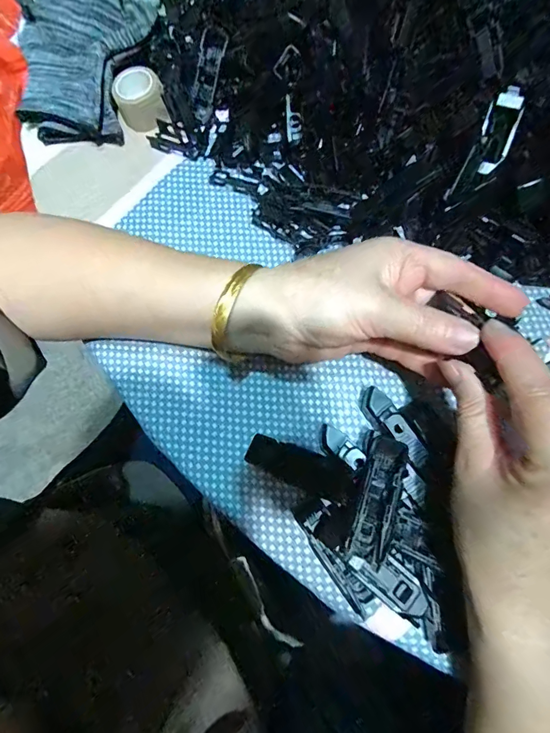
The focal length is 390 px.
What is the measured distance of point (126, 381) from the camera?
0.876 feet

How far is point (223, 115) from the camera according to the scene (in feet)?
1.075

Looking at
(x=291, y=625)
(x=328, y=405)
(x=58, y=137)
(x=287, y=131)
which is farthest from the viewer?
(x=291, y=625)

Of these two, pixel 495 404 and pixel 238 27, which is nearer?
pixel 495 404

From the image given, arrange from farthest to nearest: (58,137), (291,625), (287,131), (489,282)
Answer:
(291,625) → (58,137) → (287,131) → (489,282)

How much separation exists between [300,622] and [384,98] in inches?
20.54

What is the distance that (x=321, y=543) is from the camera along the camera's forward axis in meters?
0.223

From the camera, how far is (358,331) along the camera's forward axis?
0.608 feet

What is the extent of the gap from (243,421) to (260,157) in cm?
20.0

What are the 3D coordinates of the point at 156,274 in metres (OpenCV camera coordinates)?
(-0.068, -0.053, 0.227)

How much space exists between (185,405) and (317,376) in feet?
0.293

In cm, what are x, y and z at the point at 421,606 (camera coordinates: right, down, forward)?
(7.6, 12.5, 20.4)

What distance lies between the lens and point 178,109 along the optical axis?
0.310 meters

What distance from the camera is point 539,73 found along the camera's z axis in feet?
0.813

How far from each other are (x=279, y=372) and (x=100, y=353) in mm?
124

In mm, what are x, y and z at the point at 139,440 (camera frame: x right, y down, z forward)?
(-168, 92, 488)

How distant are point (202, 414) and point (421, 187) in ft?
0.696

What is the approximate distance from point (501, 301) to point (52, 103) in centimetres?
35.0

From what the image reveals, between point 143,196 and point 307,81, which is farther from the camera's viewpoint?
point 143,196

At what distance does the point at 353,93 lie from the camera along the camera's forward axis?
26.7 centimetres

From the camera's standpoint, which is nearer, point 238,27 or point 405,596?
point 405,596

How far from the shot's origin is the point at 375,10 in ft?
0.851

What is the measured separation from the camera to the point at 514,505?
0.499 feet
